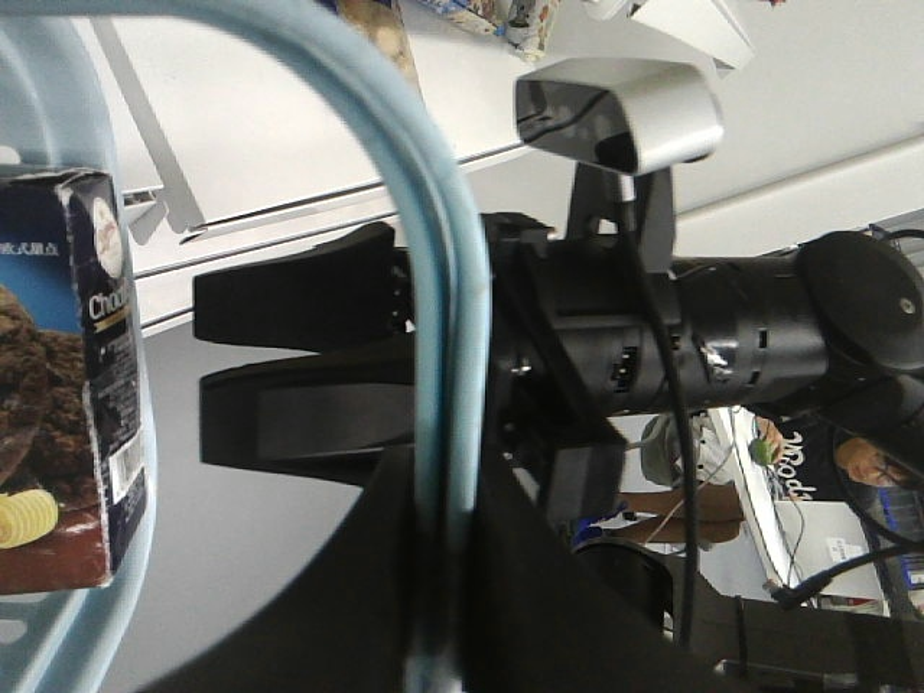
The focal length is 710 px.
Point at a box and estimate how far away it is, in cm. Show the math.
Position in the image: (72, 469)
Edge pixels: (73, 169), (73, 586)
Span in the image = 586 - 169 = 417 px
True span ~ 12.4 cm
Depth = focal length * true span / span in the image = 710 * 12.4 / 417 = 21.1 cm
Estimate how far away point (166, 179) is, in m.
0.462
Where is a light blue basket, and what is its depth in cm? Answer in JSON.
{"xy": [52, 119], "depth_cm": 21.9}
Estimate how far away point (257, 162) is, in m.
0.533
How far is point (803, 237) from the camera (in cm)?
112.4
